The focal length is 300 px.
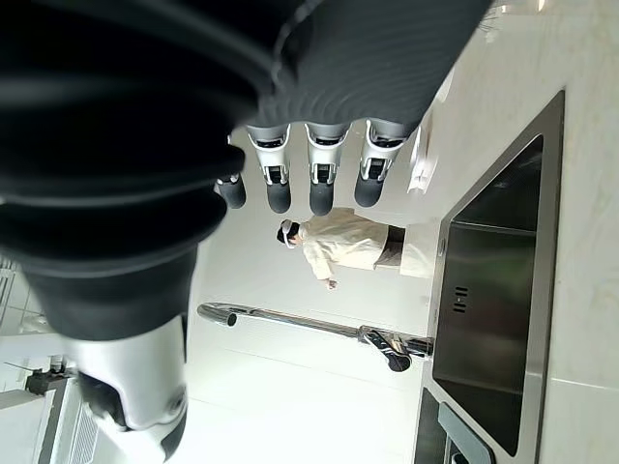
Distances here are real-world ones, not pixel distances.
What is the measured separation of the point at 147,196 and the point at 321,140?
97mm

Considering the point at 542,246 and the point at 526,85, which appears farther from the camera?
the point at 526,85

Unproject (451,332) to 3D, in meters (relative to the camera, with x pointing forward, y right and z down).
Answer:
(0.522, 0.261, 0.141)

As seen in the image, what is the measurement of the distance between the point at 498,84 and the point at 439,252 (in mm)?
289

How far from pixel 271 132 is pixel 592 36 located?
0.229 meters

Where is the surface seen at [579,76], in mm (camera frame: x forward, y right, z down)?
(201, 188, -116)

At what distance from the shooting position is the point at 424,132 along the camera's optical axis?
103.9cm

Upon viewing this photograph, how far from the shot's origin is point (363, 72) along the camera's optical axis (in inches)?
2.88

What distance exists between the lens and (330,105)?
0.082m

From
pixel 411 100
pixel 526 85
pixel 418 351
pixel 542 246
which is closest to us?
pixel 411 100

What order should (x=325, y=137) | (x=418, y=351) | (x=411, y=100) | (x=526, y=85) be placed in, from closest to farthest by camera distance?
1. (x=411, y=100)
2. (x=325, y=137)
3. (x=526, y=85)
4. (x=418, y=351)

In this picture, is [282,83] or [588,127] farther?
[588,127]

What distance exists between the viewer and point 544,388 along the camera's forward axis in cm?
17.7

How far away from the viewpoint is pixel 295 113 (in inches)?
3.29

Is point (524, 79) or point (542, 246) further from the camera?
point (524, 79)

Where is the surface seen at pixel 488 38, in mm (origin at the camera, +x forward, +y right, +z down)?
(469, 295, -327)

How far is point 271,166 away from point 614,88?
0.659 ft

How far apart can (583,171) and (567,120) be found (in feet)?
0.163

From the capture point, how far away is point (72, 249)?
49mm

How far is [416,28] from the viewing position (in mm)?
64

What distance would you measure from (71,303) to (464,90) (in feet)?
2.350

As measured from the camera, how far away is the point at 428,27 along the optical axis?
6.5 centimetres

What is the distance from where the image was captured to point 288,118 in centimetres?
8.6
